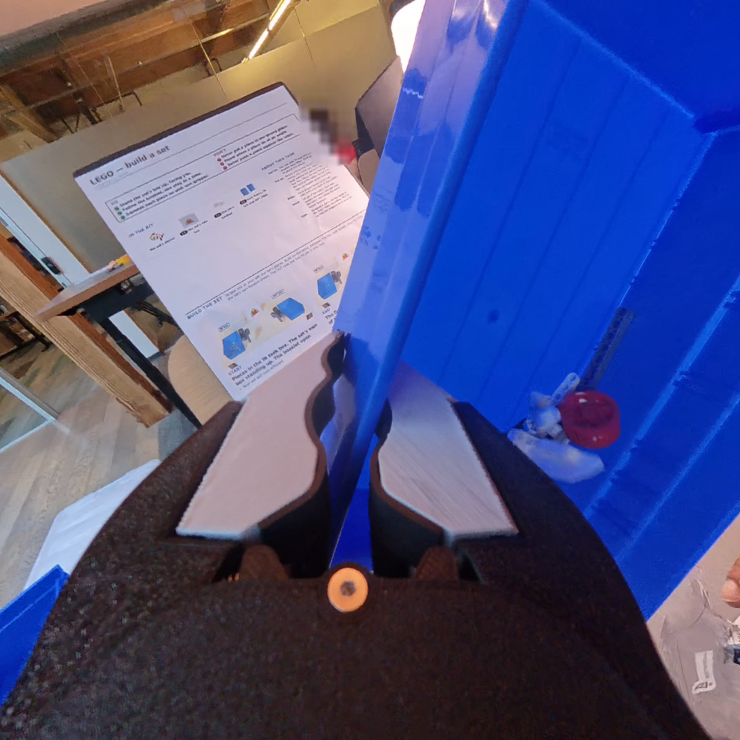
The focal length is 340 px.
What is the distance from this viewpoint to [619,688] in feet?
0.145

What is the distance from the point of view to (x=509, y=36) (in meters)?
0.070

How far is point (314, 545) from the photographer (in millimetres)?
78

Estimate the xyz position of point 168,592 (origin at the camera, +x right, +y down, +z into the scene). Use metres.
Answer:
(-0.033, 0.036, 0.054)

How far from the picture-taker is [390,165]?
12.3cm

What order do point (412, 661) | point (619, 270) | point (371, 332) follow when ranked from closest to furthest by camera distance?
point (412, 661) → point (371, 332) → point (619, 270)

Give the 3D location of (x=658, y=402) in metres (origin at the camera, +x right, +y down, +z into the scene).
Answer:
(0.172, 0.020, 0.214)

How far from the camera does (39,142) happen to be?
2638 millimetres

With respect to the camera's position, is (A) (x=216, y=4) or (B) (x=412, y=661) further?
(A) (x=216, y=4)

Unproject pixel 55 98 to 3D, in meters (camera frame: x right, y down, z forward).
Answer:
(-2.464, -2.116, 2.605)

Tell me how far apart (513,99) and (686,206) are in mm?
130

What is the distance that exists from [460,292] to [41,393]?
563.4cm

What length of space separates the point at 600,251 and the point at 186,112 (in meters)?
3.896

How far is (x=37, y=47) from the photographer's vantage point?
244.1 centimetres

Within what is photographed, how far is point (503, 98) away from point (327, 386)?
16.1 cm

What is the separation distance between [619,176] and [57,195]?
3.918 meters

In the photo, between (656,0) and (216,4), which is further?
(216,4)

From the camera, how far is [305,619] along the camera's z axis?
0.158 feet

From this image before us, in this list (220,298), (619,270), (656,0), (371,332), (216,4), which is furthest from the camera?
(216,4)

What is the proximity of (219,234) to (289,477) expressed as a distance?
1.340 feet

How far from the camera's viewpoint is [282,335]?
407 mm

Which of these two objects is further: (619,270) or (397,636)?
(619,270)

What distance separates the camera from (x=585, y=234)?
0.202m
